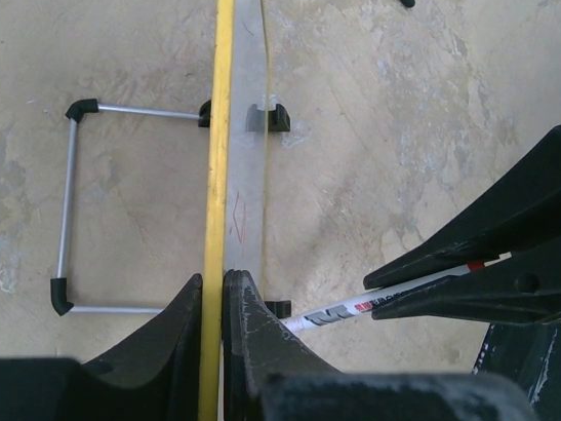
Input: Depth reading at pixel (132, 90), in mm?
Output: The depth is 336 mm.
Input: Pick the farther one: pixel (358, 202) or pixel (127, 355).
Output: Pixel (358, 202) is the more distant one.
Input: Where along the depth axis is pixel (553, 135), counting from the camera, in mm?
Output: 163 mm or so.
Input: Please tell me the depth of pixel (78, 309) as seen from the camera. (Unit: mm)
Output: Depth: 301 mm.
Input: Range to pixel (270, 82), in mm?
Output: Its depth is about 376 mm.
